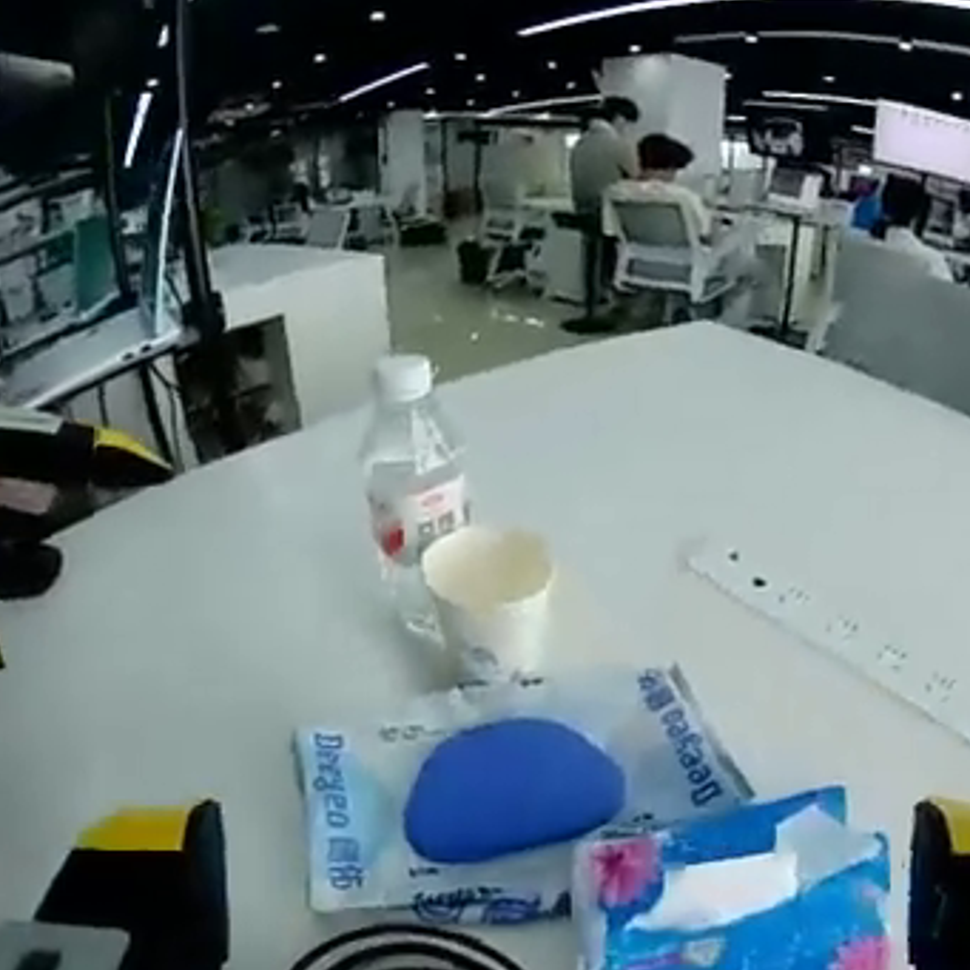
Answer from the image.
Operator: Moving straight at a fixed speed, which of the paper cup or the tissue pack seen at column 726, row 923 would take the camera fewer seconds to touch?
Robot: the tissue pack
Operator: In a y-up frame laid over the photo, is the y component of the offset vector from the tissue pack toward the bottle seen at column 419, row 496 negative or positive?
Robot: positive
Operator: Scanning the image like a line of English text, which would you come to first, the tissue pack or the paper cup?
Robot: the paper cup
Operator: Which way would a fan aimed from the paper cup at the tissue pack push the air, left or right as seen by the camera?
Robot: right
